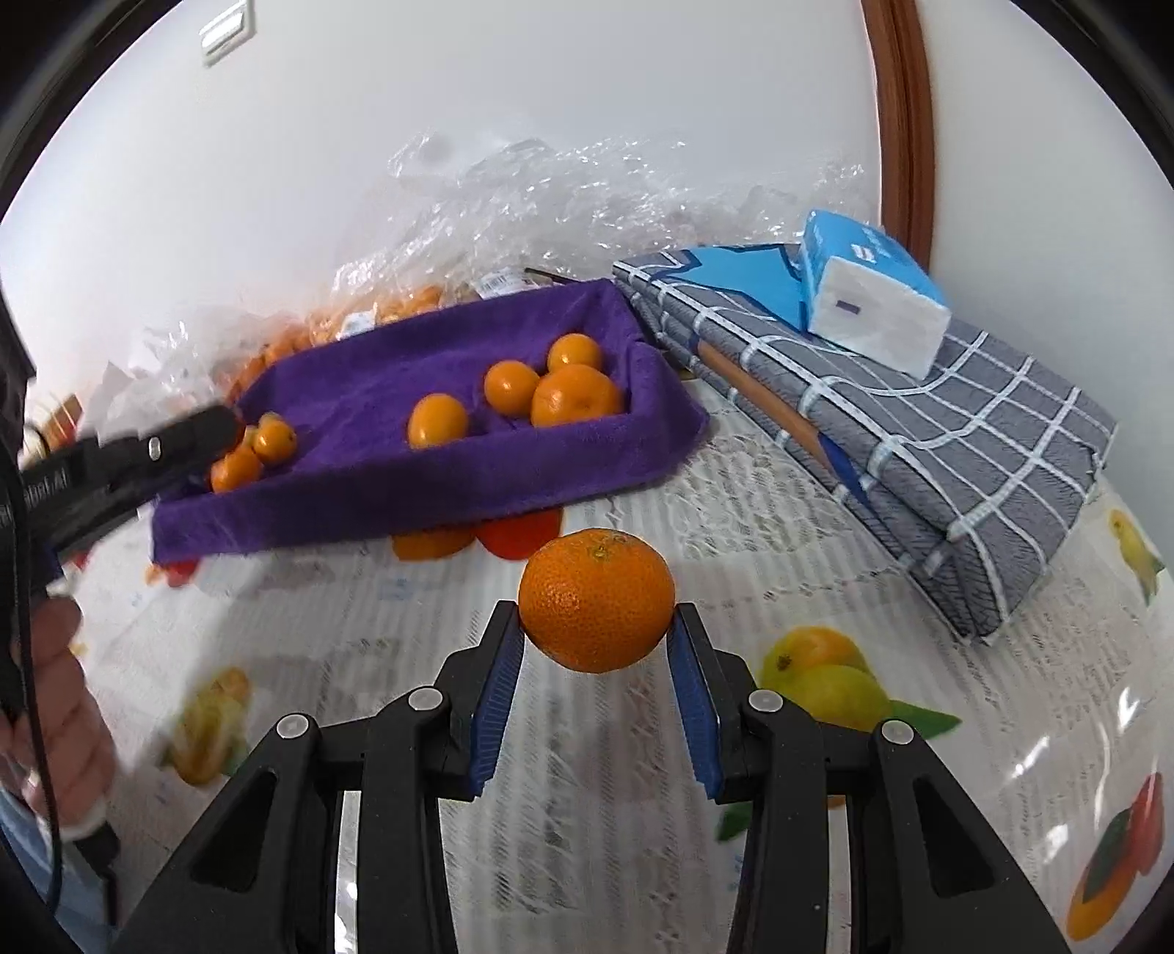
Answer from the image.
How does the grey checked cloth at (980,461) compare with the mandarin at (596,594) in distance from the camera? Pick closer or farther.
A: farther B: closer
Answer: A: farther
In the robot's view, is the mandarin narrower than 50 mm?
A: Yes B: No
Answer: A: Yes
Moving the mandarin horizontally to reach the grey checked cloth at (980,461): right or left?
A: left B: right
Answer: B: right
